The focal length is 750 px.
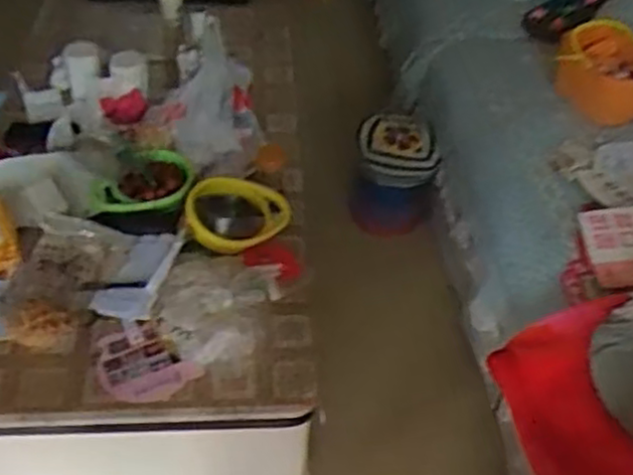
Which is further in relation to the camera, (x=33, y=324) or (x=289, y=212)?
(x=289, y=212)

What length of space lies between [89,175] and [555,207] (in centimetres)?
97.5

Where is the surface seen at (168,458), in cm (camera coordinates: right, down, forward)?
(-26.3, 39.3, 133.4)

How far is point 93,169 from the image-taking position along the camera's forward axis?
5.054 feet

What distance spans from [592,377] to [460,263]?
638 millimetres

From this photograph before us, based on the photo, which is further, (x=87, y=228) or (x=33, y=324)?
(x=87, y=228)

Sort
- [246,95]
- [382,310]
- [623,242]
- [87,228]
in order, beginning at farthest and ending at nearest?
[382,310], [246,95], [623,242], [87,228]

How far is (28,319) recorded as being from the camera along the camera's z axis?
4.093 ft

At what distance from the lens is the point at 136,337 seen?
1.290 m

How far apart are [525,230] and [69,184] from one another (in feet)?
3.210

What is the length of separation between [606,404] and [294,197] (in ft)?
2.342

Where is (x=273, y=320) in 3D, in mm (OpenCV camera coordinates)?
(-77, 147, 1324)

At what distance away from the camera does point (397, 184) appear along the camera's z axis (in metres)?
1.998

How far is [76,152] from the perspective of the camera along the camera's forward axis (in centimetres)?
158.7

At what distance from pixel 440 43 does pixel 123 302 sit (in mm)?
1373

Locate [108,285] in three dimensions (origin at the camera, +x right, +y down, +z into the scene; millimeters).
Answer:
(-373, 86, 1344)

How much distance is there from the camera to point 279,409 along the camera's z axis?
121.0 centimetres

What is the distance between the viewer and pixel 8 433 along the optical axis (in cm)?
122.6

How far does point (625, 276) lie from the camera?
4.952 feet

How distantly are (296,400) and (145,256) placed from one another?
0.395 m

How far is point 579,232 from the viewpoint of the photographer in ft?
5.108

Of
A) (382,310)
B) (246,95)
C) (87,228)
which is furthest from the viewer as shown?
(382,310)
